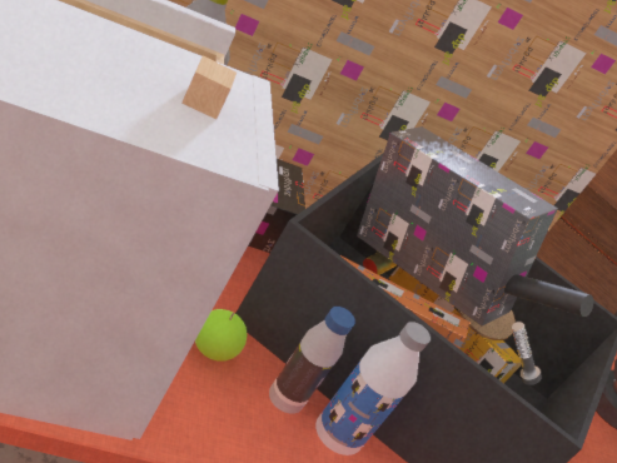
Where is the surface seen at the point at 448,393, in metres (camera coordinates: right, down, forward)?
(0.156, 0.180, 0.949)

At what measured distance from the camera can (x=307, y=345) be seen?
0.94 metres

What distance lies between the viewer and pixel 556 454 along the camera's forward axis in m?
0.91

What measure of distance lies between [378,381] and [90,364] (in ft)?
0.99

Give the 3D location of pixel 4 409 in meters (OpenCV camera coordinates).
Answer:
(-0.290, 0.170, 0.819)

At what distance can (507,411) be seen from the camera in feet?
3.02

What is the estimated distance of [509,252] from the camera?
0.95 metres

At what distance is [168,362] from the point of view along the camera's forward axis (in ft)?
2.60

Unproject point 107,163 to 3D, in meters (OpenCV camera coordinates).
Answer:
(-0.150, -0.051, 0.648)

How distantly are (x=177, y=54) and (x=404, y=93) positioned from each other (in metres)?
0.88

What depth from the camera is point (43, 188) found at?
65.9 centimetres

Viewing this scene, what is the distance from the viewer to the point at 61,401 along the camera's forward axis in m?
0.82

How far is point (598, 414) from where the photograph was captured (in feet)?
4.14

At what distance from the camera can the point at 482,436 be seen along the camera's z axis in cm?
94.8
